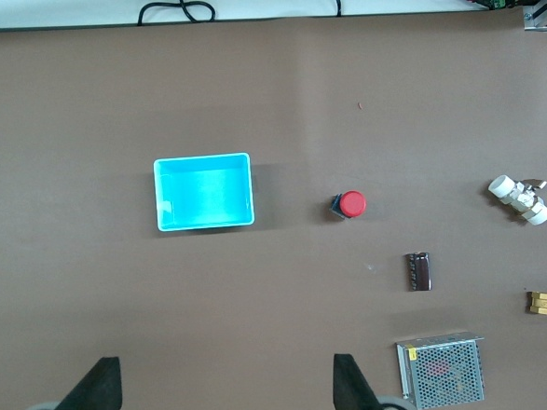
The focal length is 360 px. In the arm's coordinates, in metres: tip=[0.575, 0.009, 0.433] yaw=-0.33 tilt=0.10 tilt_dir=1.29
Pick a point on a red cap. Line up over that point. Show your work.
Red cap: pixel (353, 204)
Spot straight below the gripper: (247, 268)
Gap right in the picture ≈ 0.160 m
Gap up in the picture ≈ 0.099 m
Picture right, in the arm's axes = (cos(yaw), sin(yaw)) = (cos(-0.33), sin(-0.33)) = (0.946, -0.324)
Picture up, in the arm's axes = (-sin(yaw), cos(yaw)) = (0.324, 0.946)
Move = gap right · picture right + gap up · picture up = 0.160 · (0.946, -0.324) + 0.099 · (0.324, 0.946) = (0.183, 0.042) m
Goal = tip + move = (0.575, 0.009) + (0.183, 0.042) = (0.758, 0.051) m
Length of the move = √(0.183² + 0.042²) = 0.188 m
Lined up before the move (within 0.02 m)? 0.188 ≥ 0.02, so no
